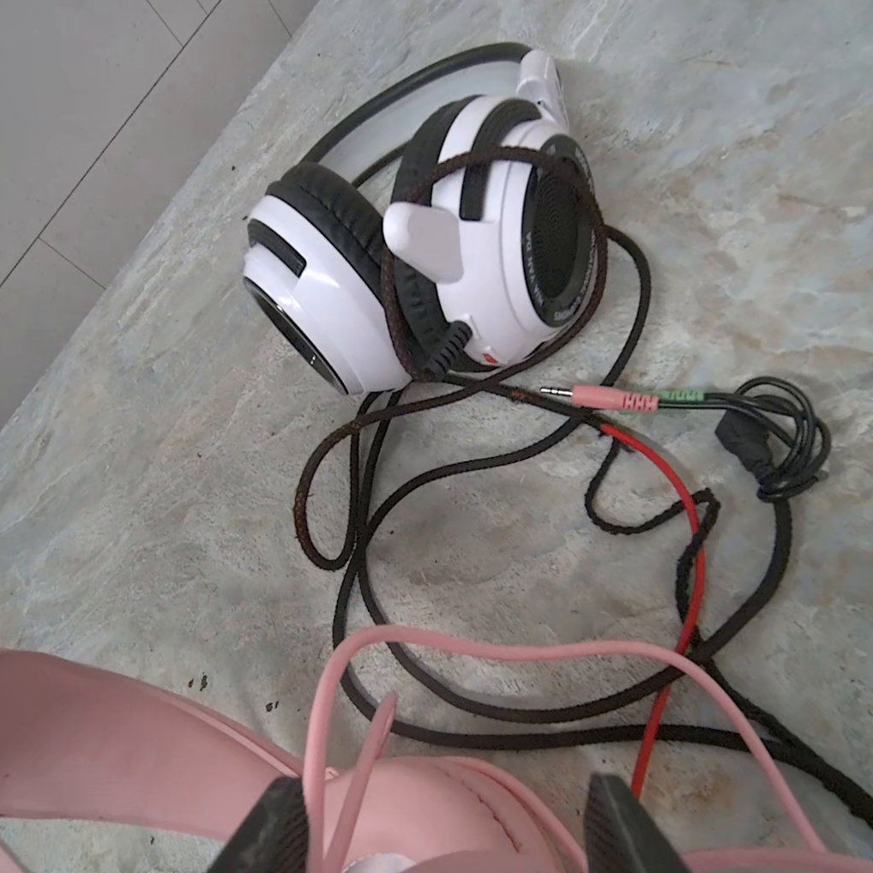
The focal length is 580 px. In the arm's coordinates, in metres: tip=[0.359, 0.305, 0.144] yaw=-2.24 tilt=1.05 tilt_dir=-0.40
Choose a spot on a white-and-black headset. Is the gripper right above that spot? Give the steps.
White-and-black headset: pixel (492, 253)
Going straight down, the gripper lands at: (598, 821)
Offset right in the picture ≈ 0.004 m
Offset up in the picture ≈ 0.166 m
Picture right, in the arm's axes = (cos(yaw), sin(yaw)) = (cos(-2.24), sin(-2.24)) = (-0.620, -0.784)
Picture up, in the arm's axes = (-sin(yaw), cos(yaw)) = (0.784, -0.620)
Move = offset right × picture right + offset up × picture up = 0.004 × (-0.620, -0.784) + 0.166 × (0.784, -0.620) = (0.128, -0.106) m
Goal = tip + move = (0.359, 0.305) + (0.128, -0.106) = (0.487, 0.199) m
Length of the move = √(0.128² + (-0.106)²) = 0.166 m
Lined up (within 0.02 m)? 0.166 ≥ 0.02, so no
